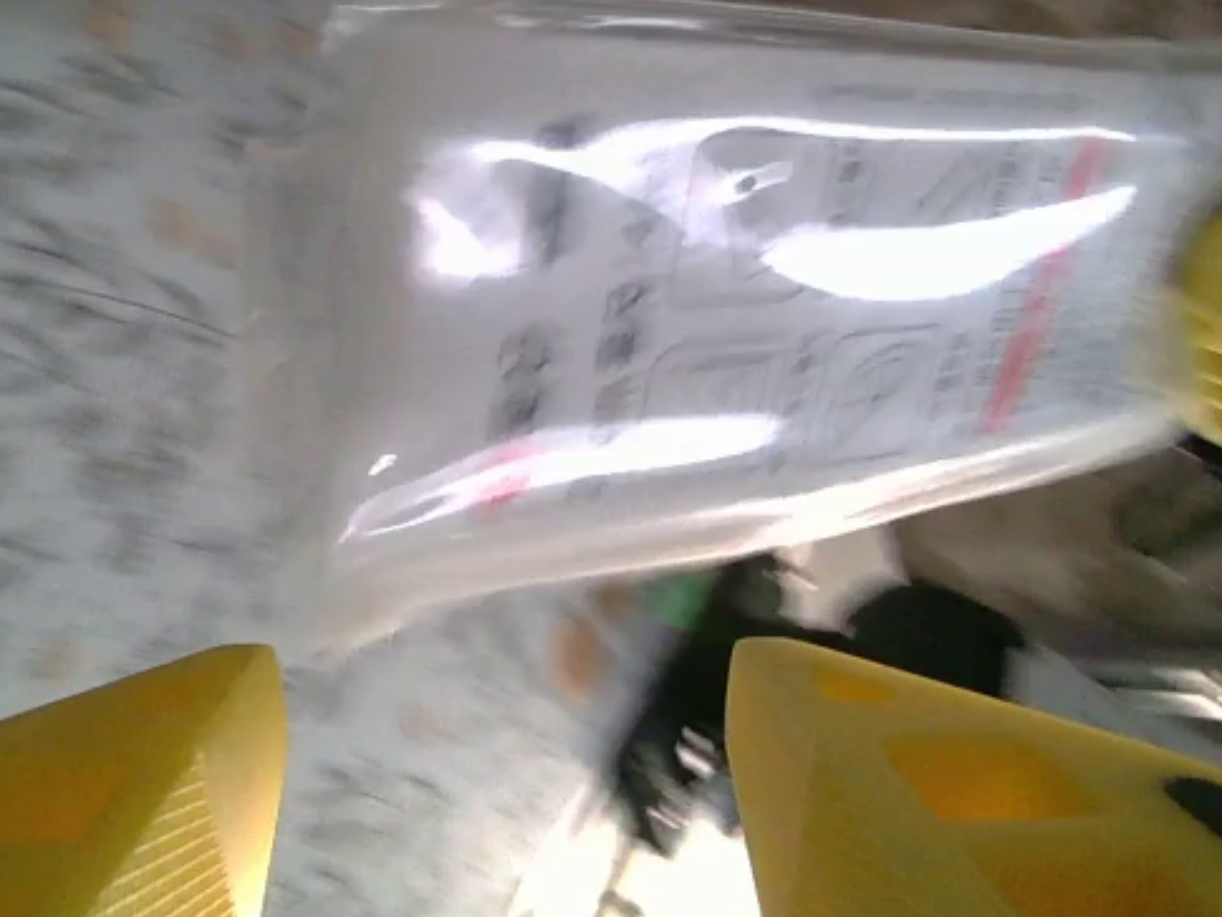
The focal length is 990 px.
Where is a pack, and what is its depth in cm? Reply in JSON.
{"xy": [758, 324], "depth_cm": 13.9}
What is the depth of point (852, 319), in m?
0.15
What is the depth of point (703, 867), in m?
0.52
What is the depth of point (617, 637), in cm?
47.8
